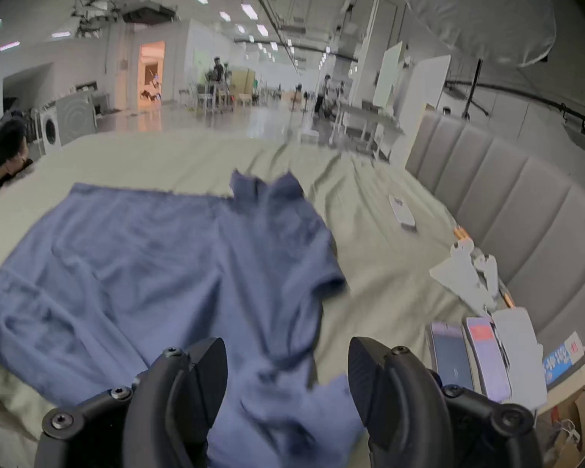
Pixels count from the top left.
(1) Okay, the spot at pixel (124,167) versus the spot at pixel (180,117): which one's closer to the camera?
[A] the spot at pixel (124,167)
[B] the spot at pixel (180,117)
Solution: A
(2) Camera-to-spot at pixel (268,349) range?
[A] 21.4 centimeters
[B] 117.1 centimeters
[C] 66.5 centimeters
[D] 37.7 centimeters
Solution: A
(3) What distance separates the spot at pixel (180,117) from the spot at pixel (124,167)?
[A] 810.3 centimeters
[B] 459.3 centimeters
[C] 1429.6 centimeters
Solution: B
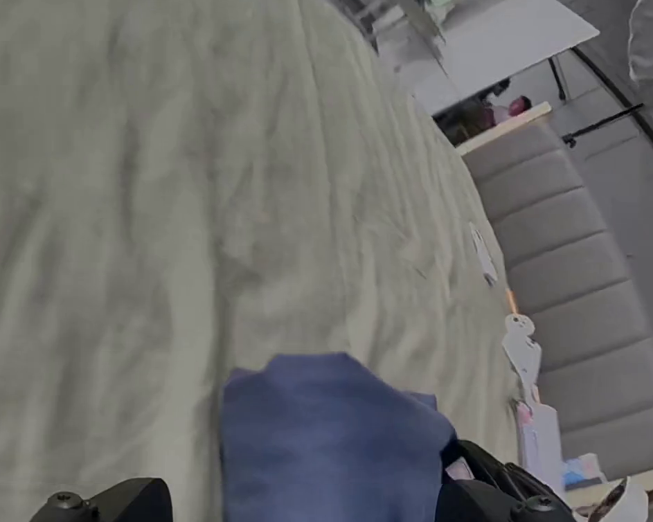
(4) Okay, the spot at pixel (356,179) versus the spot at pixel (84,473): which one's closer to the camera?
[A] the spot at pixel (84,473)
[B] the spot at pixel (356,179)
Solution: A
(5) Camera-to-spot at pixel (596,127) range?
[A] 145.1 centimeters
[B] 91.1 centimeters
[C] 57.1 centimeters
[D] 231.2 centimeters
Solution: A
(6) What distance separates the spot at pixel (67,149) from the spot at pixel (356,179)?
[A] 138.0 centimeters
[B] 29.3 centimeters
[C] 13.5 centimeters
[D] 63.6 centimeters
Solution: B
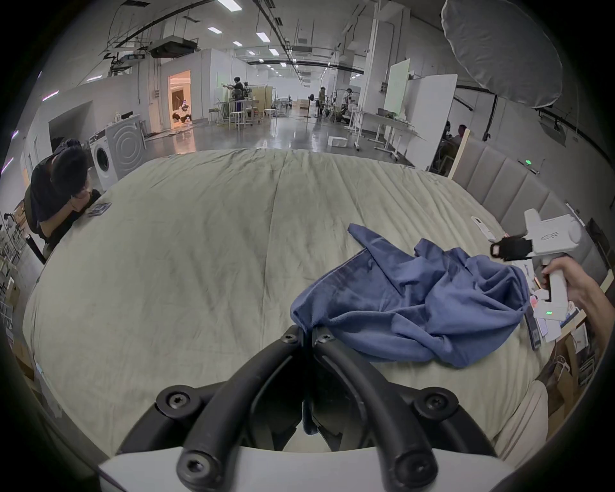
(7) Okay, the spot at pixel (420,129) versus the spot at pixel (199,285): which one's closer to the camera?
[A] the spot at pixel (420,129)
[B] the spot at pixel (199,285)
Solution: B
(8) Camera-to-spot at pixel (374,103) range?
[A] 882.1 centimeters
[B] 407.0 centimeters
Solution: B
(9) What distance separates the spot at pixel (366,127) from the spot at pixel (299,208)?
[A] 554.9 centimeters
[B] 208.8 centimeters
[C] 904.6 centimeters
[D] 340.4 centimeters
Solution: A
